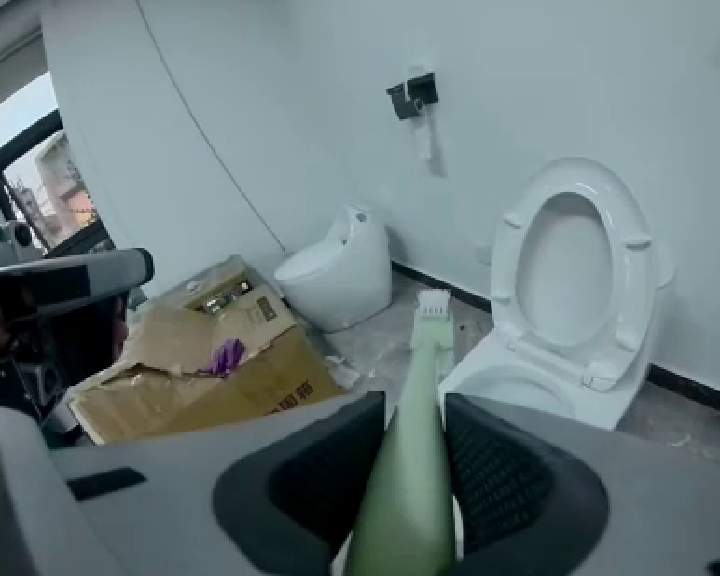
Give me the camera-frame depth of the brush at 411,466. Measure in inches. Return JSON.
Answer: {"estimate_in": 3.8}
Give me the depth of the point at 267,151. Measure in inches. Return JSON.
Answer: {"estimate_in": 69.0}
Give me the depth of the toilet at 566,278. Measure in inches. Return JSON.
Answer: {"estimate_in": 19.7}
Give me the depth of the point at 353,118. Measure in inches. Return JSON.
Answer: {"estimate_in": 56.5}
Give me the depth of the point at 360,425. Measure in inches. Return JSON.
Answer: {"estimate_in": 3.9}
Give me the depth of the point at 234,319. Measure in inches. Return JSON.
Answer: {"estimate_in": 47.9}
